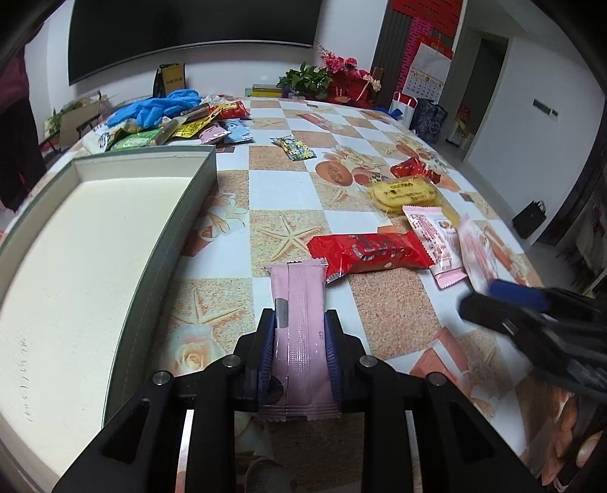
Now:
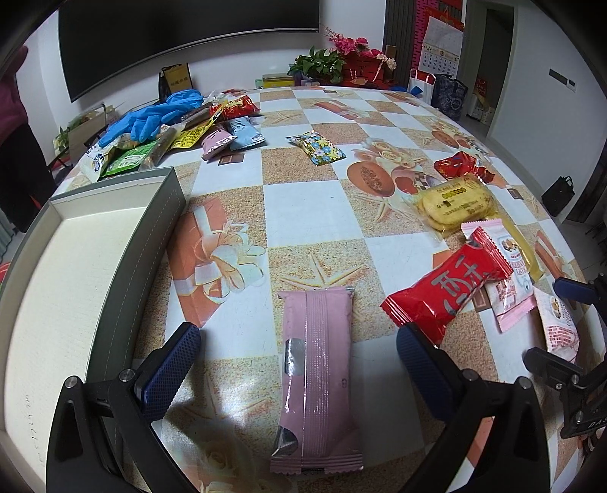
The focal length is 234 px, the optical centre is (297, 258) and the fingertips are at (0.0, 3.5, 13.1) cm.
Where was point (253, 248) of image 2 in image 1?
[238, 209]
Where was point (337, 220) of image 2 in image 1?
[303, 197]
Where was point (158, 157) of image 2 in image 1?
[161, 142]
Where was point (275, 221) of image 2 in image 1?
[256, 194]
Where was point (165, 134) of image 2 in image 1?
[168, 124]
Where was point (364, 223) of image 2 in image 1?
[324, 201]
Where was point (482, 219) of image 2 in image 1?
[424, 206]
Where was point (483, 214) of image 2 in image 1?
[426, 203]
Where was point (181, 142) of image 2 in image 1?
[181, 132]
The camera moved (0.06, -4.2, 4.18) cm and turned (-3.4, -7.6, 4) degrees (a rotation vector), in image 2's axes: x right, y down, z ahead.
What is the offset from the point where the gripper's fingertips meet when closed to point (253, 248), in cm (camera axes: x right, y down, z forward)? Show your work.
Match in image 1: (238, 209)
Lens distortion: small
With the camera's turn undone = (238, 209) rotated by (3.4, 7.6, -4) degrees = (266, 199)
Shift in y = 199 - 248 = -49 px
Pixels from centre = 199 - 258 = -59 px
Depth = (focal length × move down - pixels from centre × move ahead) / shift = (234 × (-4.2) - (-59) × 4.18) / (-49) = (-982.8 - (-246.62)) / (-49) = -736.18 / (-49) = 15.0 cm
Right of the camera = (x - centre x) × depth / focal length = (253 - 297) × 15.0 / 234 = -2.8 cm
Down from the camera = (y - centre y) × depth / focal length = (248 - 258) × 15.0 / 234 = -0.6 cm
From the fingertips = (right, down, depth) - fingertips = (-2.8, -0.6, 15.0) - (0.0, 3.5, 13.1) = (-2.8, -4.1, 1.9) cm
Would closing now pinch that exact spot? no
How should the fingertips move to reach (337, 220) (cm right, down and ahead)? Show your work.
Match in image 1: (303, 197)
Lens distortion: small
With the camera's turn undone = (303, 197) rotated by (3.4, 7.6, -4) degrees = (330, 180)
Shift in y = 180 - 220 = -40 px
Pixels from centre = 180 - 258 = -78 px
Depth = (focal length × move down - pixels from centre × move ahead) / shift = (234 × (-4.2) - (-78) × 4.18) / (-40) = (-982.8 - (-326.04)) / (-40) = -656.76 / (-40) = 16.4 cm
Right of the camera = (x - centre x) × depth / focal length = (337 - 297) × 16.4 / 234 = 2.8 cm
Down from the camera = (y - centre y) × depth / focal length = (220 - 258) × 16.4 / 234 = -2.7 cm
From the fingertips = (right, down, depth) - fingertips = (2.8, -2.7, 16.4) - (0.0, 3.5, 13.1) = (2.8, -6.2, 3.3) cm
Would closing now pinch that exact spot? no
